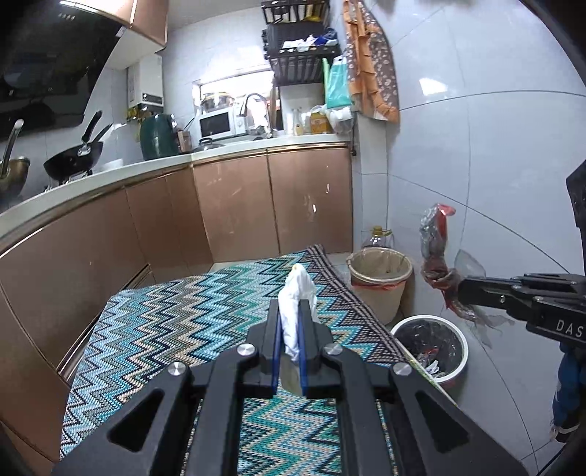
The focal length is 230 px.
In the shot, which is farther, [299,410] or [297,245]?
[297,245]

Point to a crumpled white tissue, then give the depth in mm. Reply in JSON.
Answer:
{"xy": [297, 293], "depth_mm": 119}

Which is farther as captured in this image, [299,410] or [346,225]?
[346,225]

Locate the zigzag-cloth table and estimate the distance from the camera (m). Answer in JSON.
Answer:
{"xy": [176, 322], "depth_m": 0.385}

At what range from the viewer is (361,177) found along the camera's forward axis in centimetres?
102.3

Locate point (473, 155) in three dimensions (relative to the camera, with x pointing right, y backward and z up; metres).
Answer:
(0.455, -0.386, 0.228)

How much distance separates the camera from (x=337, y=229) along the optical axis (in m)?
1.32

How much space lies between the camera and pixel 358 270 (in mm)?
973

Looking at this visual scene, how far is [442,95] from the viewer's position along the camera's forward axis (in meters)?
0.43

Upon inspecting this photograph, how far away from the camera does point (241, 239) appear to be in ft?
4.44

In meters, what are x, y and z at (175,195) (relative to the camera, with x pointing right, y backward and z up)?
(-0.562, -0.984, 0.251)

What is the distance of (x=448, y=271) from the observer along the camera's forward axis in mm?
135

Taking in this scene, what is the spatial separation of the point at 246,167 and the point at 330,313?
1010 mm

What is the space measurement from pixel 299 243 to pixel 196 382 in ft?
4.26

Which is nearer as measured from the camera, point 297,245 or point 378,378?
point 378,378

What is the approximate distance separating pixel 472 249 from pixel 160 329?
2.476 feet

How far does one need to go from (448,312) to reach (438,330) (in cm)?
7.4

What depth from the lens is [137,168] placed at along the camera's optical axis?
2.193 feet

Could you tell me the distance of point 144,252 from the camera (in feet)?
2.40
